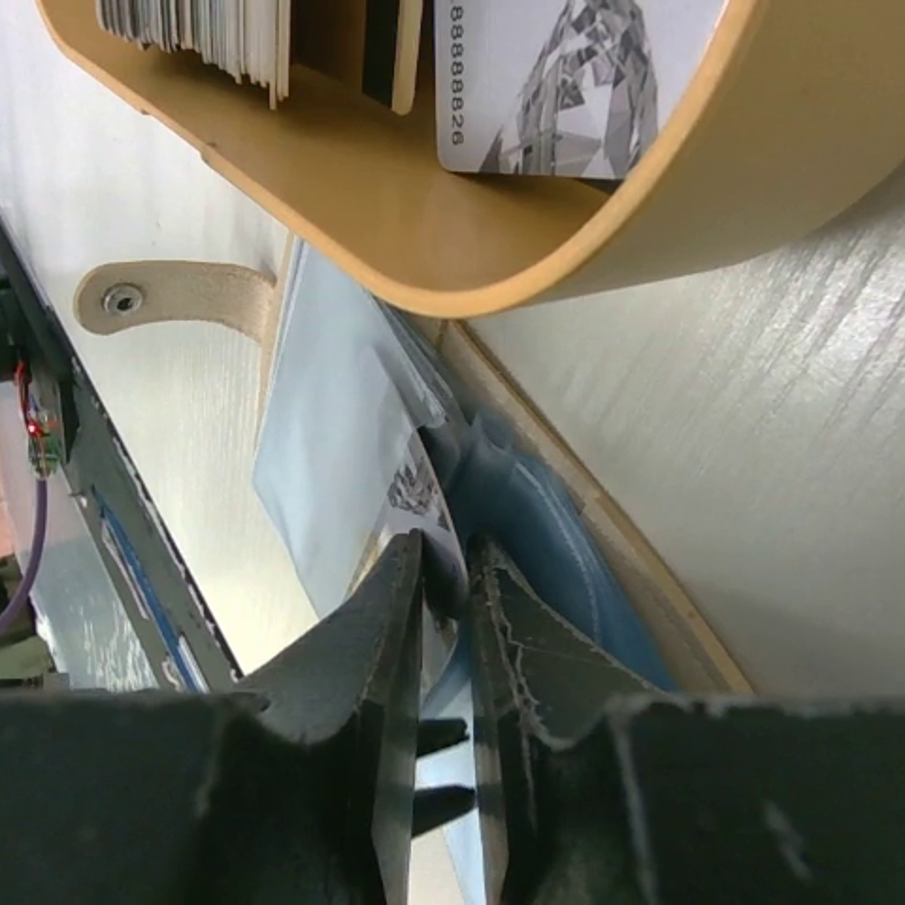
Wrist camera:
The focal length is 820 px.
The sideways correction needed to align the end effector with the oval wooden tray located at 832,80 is 2.7 centimetres right.
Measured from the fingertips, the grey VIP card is 8.3 centimetres away.
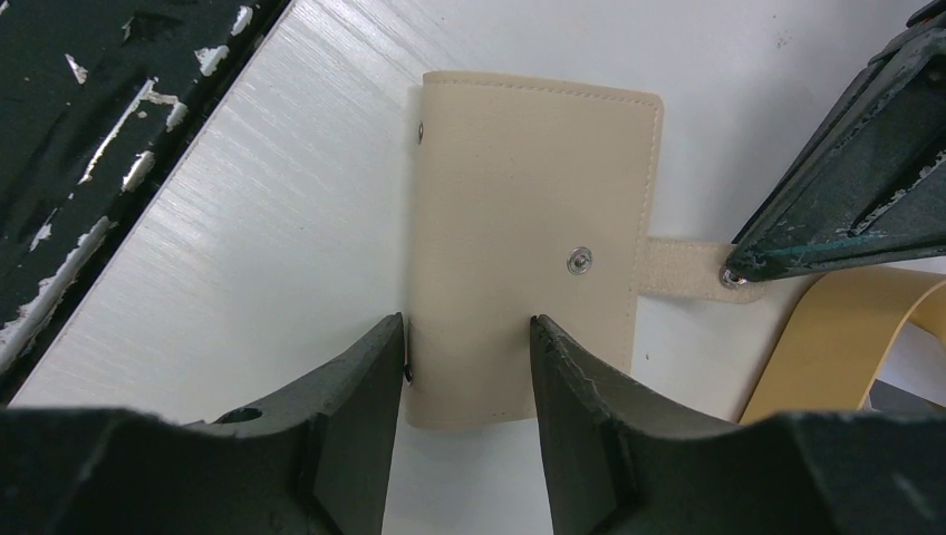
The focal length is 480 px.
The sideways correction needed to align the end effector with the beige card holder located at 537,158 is 2.1 centimetres right.
